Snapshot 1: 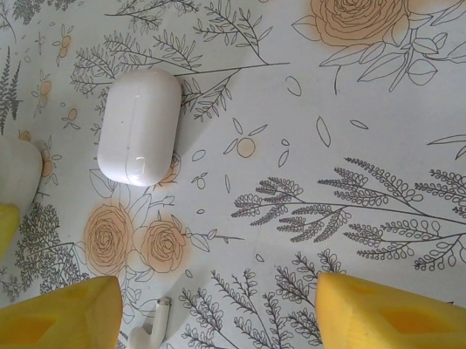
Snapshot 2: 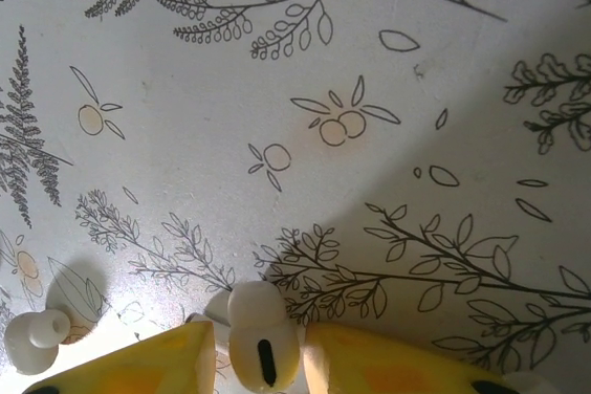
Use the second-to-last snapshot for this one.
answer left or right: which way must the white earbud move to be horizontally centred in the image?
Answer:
right
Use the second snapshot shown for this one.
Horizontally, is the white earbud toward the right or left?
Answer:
left
